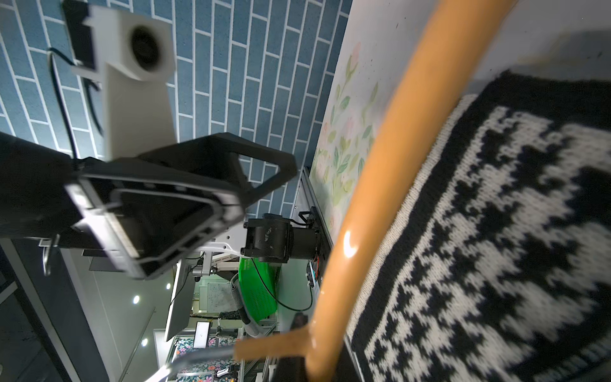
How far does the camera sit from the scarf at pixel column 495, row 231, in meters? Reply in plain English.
The estimated depth of the scarf at pixel column 495, row 231 from the camera is 0.123 m.
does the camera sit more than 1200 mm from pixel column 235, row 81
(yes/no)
No
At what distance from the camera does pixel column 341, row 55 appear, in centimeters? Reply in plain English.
The camera is separated from pixel column 341, row 55 by 48.0 cm.
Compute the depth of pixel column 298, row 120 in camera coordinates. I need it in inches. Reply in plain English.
Pixel column 298, row 120 has a depth from the camera of 24.8 in.
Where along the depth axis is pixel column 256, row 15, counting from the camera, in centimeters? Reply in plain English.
Looking through the camera, pixel column 256, row 15 is about 50.0 cm away.
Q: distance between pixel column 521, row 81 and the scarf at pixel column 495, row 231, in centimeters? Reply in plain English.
The segment joining pixel column 521, row 81 and the scarf at pixel column 495, row 231 has a length of 8.0 cm.
